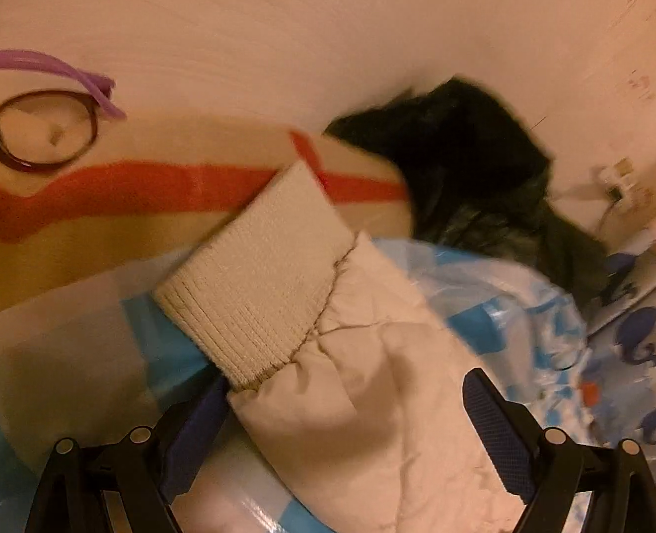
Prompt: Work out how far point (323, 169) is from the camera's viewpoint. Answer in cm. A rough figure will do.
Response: 20 cm

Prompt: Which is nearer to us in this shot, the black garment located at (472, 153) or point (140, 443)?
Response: point (140, 443)

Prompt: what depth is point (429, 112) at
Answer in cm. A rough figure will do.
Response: 21 cm

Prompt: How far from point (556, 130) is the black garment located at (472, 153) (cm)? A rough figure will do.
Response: 79 cm

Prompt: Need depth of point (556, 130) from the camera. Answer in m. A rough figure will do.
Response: 0.66 m

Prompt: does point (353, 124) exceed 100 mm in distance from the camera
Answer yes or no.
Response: yes

